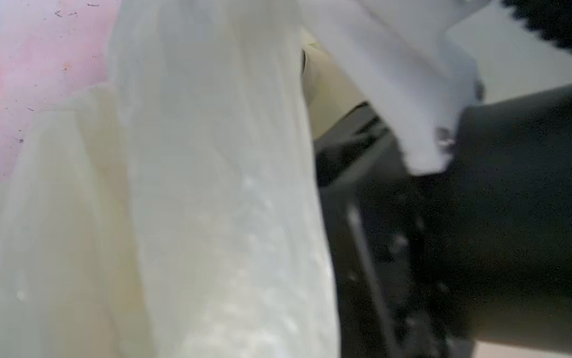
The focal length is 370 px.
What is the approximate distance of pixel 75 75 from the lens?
283 millimetres

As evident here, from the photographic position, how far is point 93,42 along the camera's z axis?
30.1cm

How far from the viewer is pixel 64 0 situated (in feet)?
1.019

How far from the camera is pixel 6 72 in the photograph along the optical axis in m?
0.267

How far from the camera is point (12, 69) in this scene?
0.269 meters

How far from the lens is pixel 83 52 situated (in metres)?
0.294

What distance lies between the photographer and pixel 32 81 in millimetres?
270

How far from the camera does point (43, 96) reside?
0.879 ft
